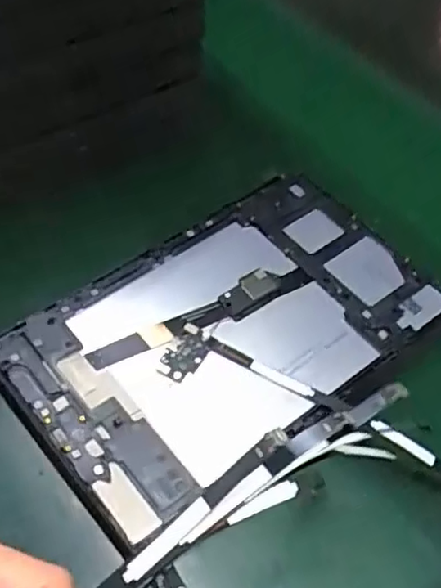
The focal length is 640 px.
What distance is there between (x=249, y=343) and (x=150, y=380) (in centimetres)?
6.1

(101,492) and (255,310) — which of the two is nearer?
(101,492)

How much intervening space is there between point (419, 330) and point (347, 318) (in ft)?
0.139

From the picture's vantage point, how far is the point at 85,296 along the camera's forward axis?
0.378 meters

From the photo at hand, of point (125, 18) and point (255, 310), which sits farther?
point (125, 18)

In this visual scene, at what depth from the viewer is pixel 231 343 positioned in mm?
362

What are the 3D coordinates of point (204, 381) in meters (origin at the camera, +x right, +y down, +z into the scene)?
(-0.009, 0.049, 0.349)

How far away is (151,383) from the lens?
344 millimetres

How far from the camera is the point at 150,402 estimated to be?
0.343 metres

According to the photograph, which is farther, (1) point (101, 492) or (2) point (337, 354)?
(2) point (337, 354)

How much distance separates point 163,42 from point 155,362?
24.1 cm

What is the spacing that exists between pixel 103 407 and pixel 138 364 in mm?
32

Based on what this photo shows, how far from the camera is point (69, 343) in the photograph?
0.356 m

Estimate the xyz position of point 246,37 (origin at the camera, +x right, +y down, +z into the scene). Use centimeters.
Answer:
(4.3, -41.9, 109.7)

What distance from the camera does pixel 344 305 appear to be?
0.382 meters

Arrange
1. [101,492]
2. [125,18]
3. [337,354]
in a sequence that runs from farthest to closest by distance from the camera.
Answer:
[125,18]
[337,354]
[101,492]

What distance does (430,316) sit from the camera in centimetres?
38.0

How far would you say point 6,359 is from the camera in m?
0.348

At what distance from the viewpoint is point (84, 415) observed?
330mm

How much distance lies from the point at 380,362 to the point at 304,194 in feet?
0.444

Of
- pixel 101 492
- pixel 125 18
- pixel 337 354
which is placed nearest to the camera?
pixel 101 492

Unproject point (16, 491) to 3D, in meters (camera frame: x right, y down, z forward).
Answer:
(-0.118, 0.115, 0.356)

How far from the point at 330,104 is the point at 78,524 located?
1.211m
